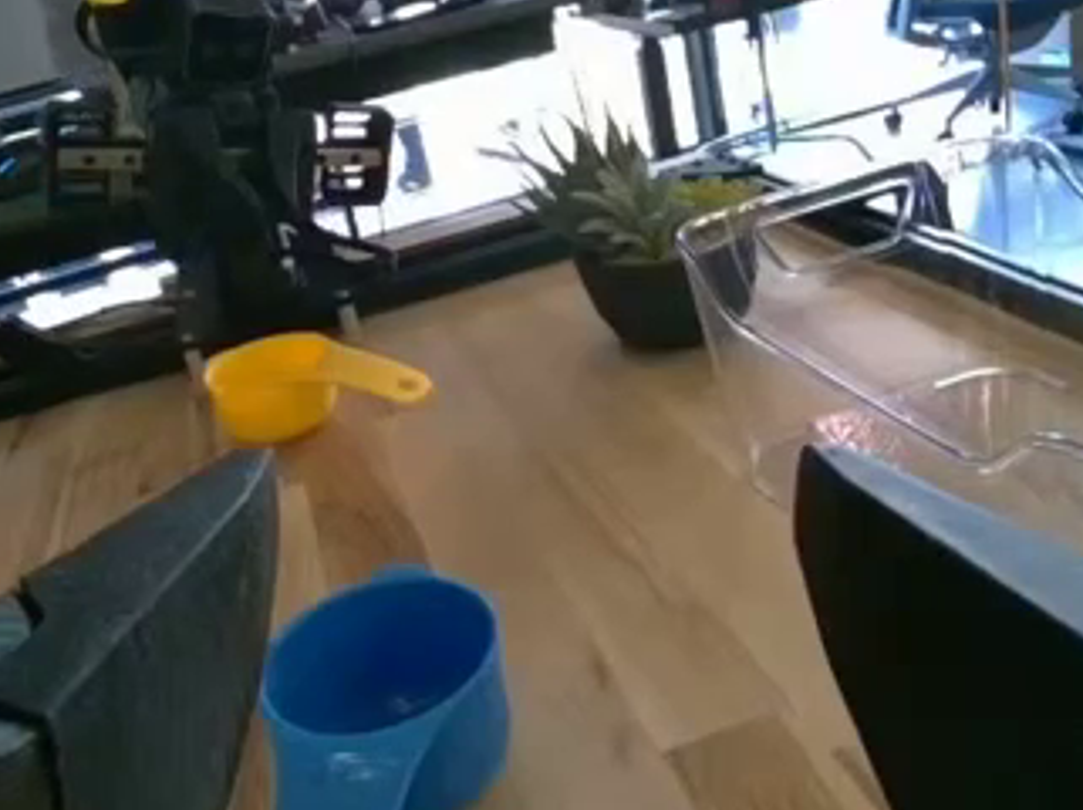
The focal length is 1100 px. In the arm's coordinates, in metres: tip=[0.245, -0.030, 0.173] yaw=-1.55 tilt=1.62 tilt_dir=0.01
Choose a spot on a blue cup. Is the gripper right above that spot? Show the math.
Blue cup: at (382, 693)
Where the gripper would land: below the picture
Offset right in the picture: about -0.070 m
Offset up in the picture: about 0.210 m
Picture right, in the arm's axes = (cos(yaw), sin(yaw)) = (cos(-1.55), sin(-1.55)) = (0.021, -1.000)
Picture up, in the arm's axes = (-sin(yaw), cos(yaw)) = (1.000, 0.021)
Move = offset right * picture right + offset up * picture up = -0.070 * (0.021, -1.000) + 0.210 * (1.000, 0.021) = (0.209, 0.074) m
New position = tip + move = (0.245, -0.030) + (0.209, 0.074) = (0.454, 0.044) m
Length of the move = sqrt(0.209^2 + 0.074^2) = 0.222 m
Lined up (within 0.02 m)? 0.222 >= 0.02, so no
